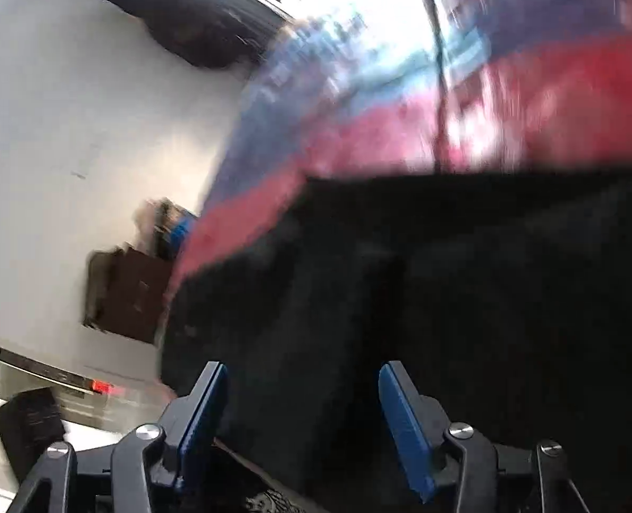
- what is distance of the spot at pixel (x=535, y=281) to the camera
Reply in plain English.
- In this image, the depth of the spot at pixel (x=535, y=281) is roughly 0.115 m.
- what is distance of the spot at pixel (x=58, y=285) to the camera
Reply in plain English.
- In this image, the depth of the spot at pixel (x=58, y=285) is roughly 1.378 m.
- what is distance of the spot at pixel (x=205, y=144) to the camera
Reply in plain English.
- In this image, the depth of the spot at pixel (x=205, y=144) is roughly 2.089 m.
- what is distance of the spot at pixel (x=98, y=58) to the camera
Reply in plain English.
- In this image, the depth of the spot at pixel (x=98, y=58) is roughly 1.563 m.
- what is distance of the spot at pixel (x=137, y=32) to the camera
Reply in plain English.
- In this image, the depth of the spot at pixel (x=137, y=32) is roughly 1.727 m.
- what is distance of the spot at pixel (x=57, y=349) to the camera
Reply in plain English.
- In this image, the depth of the spot at pixel (x=57, y=349) is roughly 1.322 m.
